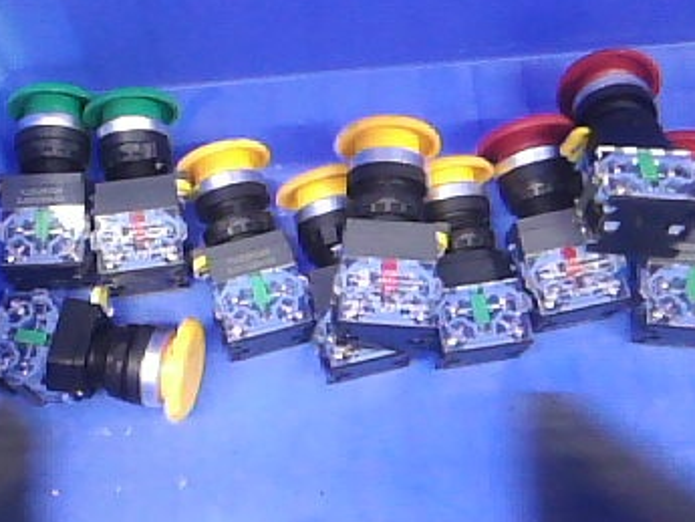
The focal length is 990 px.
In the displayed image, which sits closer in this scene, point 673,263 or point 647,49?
point 673,263

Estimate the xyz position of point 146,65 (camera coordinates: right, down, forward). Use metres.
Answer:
(-0.084, -0.082, 0.406)

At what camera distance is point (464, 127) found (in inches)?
16.53

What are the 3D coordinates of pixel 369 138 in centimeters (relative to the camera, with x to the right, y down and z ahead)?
(0.8, -4.5, 35.8)

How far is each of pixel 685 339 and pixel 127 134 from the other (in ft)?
0.735

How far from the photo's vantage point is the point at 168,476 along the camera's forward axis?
362mm

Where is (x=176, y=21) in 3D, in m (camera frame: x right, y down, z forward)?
(-0.067, -0.094, 0.382)

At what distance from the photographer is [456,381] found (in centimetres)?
38.1

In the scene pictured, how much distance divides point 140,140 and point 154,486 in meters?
0.132

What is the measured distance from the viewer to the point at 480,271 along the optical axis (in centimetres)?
37.1

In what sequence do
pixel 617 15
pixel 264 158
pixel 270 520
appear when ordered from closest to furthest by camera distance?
pixel 270 520
pixel 264 158
pixel 617 15

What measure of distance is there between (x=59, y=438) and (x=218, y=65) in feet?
0.541

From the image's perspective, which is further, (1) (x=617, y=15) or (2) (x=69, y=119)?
(1) (x=617, y=15)

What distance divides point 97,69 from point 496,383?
8.07 inches

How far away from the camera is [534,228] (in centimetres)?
37.7

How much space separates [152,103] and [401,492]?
0.583ft

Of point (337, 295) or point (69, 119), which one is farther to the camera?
point (69, 119)

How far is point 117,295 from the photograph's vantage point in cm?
37.9

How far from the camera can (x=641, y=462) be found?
0.094 meters

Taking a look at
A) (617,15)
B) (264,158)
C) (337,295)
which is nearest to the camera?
(337,295)

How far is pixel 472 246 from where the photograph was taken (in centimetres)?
37.5

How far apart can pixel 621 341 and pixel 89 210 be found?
0.210 m

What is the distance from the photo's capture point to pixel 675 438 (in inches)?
14.68
